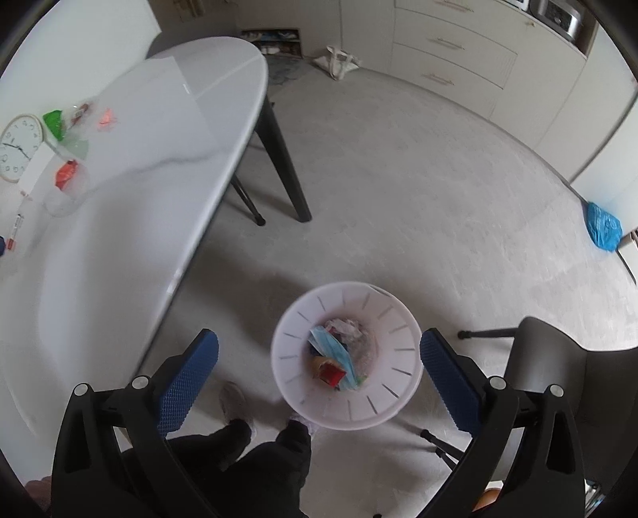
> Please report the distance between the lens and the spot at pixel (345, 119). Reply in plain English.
The spot at pixel (345, 119) is at a depth of 1248 millimetres.
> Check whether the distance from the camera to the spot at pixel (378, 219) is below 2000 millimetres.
Yes.
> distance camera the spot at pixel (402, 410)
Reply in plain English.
The spot at pixel (402, 410) has a depth from the camera of 755 millimetres.
